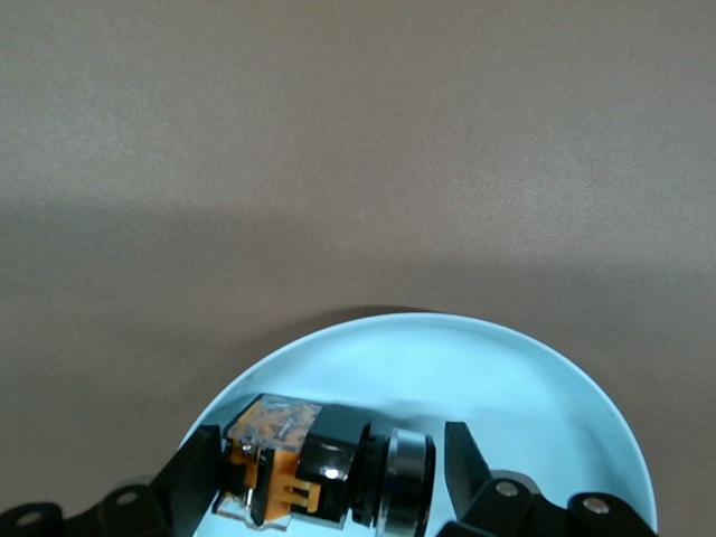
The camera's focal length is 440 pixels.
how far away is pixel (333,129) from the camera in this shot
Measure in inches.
6.1 in
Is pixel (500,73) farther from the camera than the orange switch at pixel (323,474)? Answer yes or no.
yes
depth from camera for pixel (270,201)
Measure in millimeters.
157 mm
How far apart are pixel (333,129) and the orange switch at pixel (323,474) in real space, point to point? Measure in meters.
0.115 m
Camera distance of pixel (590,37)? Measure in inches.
6.1 in
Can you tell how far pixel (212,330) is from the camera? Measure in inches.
6.3 in
